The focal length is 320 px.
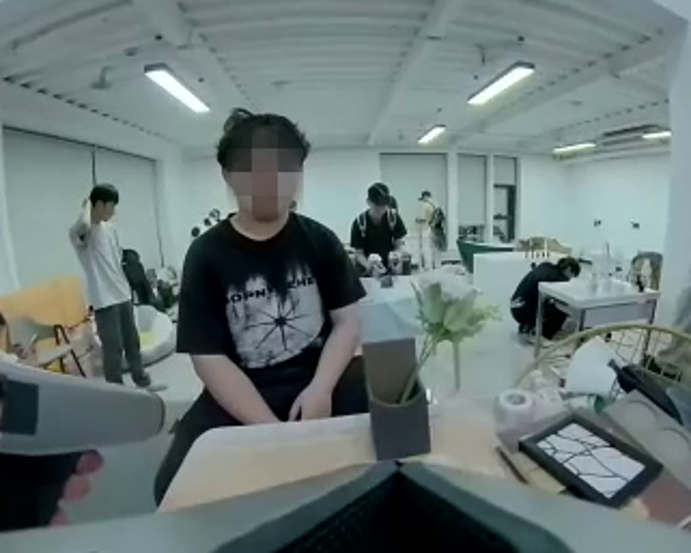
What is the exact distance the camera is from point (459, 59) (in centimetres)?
276.8

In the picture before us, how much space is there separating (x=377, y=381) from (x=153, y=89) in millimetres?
3830

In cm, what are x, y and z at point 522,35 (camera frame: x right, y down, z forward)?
(141.9, -212.9, 219.1)

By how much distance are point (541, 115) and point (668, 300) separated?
3.51m

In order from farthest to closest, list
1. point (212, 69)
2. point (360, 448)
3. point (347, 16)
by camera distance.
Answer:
point (212, 69)
point (347, 16)
point (360, 448)

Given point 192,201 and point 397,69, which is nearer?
point 397,69

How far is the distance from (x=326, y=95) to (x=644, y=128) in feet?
14.80

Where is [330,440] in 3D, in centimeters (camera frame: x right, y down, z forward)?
(-3.0, 25.7, 48.1)

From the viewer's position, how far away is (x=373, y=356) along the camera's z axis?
1.496 feet

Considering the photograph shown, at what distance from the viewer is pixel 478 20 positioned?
2086 mm

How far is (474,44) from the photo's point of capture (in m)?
2.46

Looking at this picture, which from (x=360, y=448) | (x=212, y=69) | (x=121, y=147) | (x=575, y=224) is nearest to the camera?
(x=360, y=448)

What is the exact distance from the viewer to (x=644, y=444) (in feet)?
1.23

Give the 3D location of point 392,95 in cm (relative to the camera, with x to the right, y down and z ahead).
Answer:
(48.8, -210.2, 349.2)

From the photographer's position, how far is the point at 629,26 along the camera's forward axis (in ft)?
5.38

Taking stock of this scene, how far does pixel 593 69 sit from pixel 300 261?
3677 mm

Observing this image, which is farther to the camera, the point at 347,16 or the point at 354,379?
the point at 347,16

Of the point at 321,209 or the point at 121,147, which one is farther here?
the point at 321,209

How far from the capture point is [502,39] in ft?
7.63

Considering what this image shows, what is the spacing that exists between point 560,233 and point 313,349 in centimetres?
521.3

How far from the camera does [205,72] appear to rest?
8.699 ft

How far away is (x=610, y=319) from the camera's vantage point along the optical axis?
1.45 meters

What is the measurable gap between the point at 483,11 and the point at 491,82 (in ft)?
2.69
